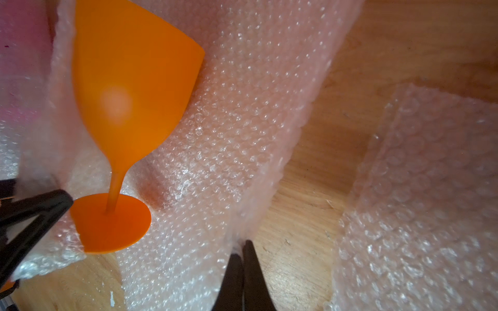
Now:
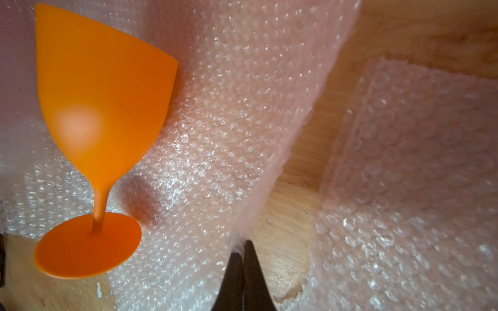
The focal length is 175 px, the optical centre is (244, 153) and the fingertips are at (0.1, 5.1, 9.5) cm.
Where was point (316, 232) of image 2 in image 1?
[340, 258]
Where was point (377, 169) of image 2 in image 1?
[404, 196]
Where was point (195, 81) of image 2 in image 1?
[215, 75]
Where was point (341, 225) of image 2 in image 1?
[366, 251]
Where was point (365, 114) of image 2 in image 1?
[392, 139]
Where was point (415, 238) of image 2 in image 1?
[446, 270]
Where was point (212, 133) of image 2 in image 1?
[226, 128]
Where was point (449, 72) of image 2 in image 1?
[483, 101]
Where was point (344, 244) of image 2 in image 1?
[368, 270]
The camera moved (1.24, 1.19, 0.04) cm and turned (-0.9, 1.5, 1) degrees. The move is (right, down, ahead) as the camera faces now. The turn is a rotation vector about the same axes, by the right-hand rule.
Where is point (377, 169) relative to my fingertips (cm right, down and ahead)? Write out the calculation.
In image 1: (404, 196)
Lens distortion: small
With the camera's turn undone = (404, 196) rotated by (0.9, -1.5, -1) degrees = (396, 189)
Parallax in y = 189 - 169 = 20 px
Pixels from centre = 189 - 153 = 36 px
Depth = (focal length * move down - pixels from centre * move ahead) / parallax = (175 * 1.19 - 36 * 0.04) / 20 = (208.25 - 1.44) / 20 = 206.81 / 20 = 10.3 cm
Right of the camera = (x - centre x) * depth / focal length = (377 - 244) * 10.3 / 175 = 7.8 cm
Down from the camera = (y - centre y) * depth / focal length = (169 - 153) * 10.3 / 175 = 0.9 cm
From the fingertips = (right, down, depth) - fingertips = (7.8, 0.9, 10.3) - (0.1, 5.1, 9.5) = (7.7, -4.2, 0.8) cm
Between the fingers? no
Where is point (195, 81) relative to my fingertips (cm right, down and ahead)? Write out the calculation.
In image 1: (215, 75)
Lens distortion: small
With the camera's turn undone = (215, 75) rotated by (0.9, -1.5, -1) degrees = (209, 72)
Parallax in x = 209 - 195 = 14 px
Pixels from centre = 209 - 244 = -35 px
Depth = (focal length * move right - pixels from centre * move ahead) / parallax = (175 * 1.24 - (-35) * 0.04) / 14 = (217 - (-1.4)) / 14 = 218.4 / 14 = 15.6 cm
Right of the camera ≈ -4.4 cm
Down from the camera ≈ -6.0 cm
From the fingertips = (right, down, depth) - fingertips = (-4.4, -6.0, 15.6) - (0.1, 5.1, 9.5) = (-4.5, -11.1, 6.1) cm
Between the fingers? no
